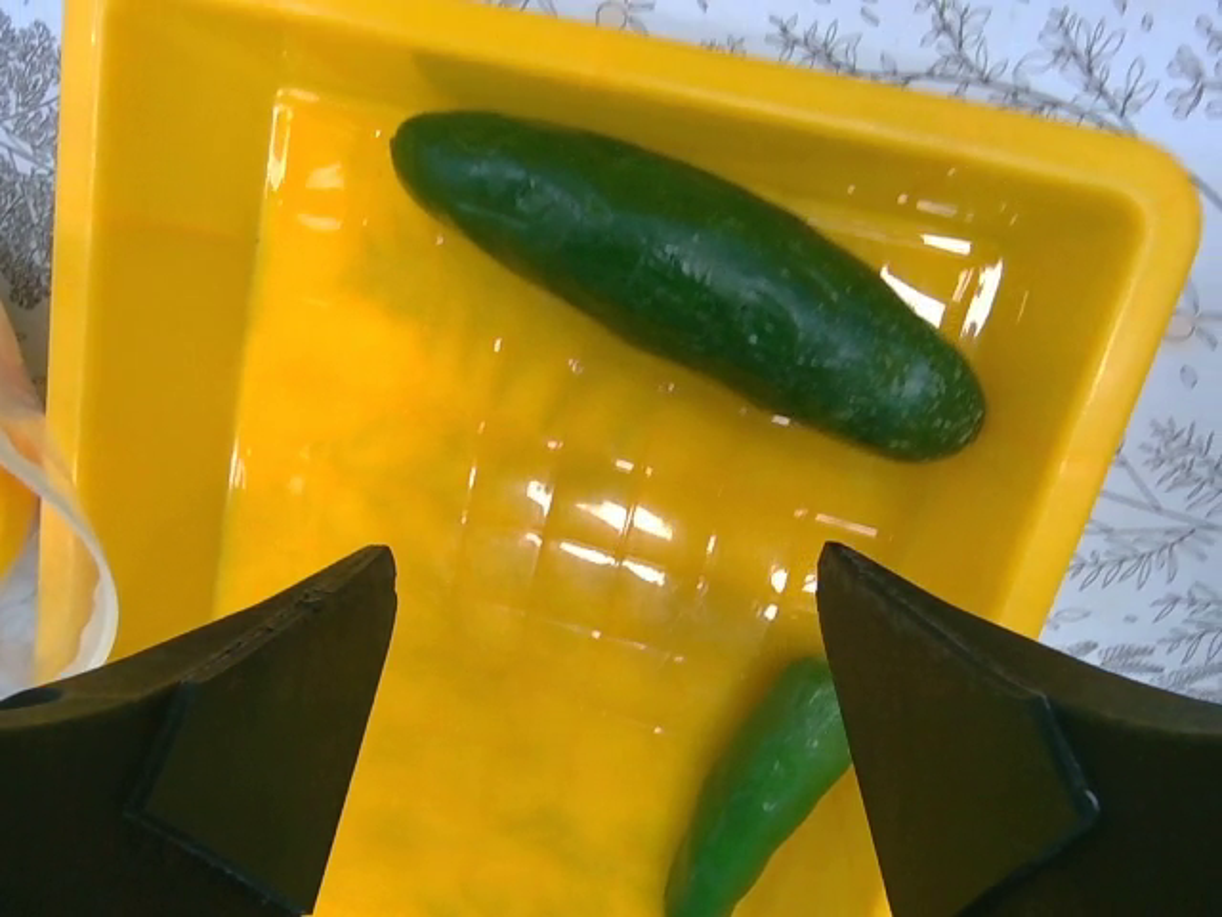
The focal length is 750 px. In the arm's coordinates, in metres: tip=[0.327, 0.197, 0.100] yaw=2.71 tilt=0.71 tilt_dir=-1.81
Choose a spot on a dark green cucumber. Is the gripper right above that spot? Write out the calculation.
Dark green cucumber: pixel (707, 276)
Going straight down, the gripper lands at: (653, 480)
Gap right in the image ≈ 0.017 m
Gap up in the image ≈ 0.059 m
Image right, in the arm's axes = (cos(yaw), sin(yaw)) = (cos(2.71), sin(2.71)) = (-0.908, 0.418)
Image up, in the arm's axes = (-sin(yaw), cos(yaw)) = (-0.418, -0.908)
Move = gap right × image right + gap up × image up = 0.017 × (-0.908, 0.418) + 0.059 × (-0.418, -0.908) = (-0.040, -0.046) m
Goal = tip + move = (0.327, 0.197) + (-0.040, -0.046) = (0.287, 0.151) m
Length of the move = √((-0.040)² + (-0.046)²) = 0.061 m
Lined up (within 0.02 m)? 0.061 ≥ 0.02, so no
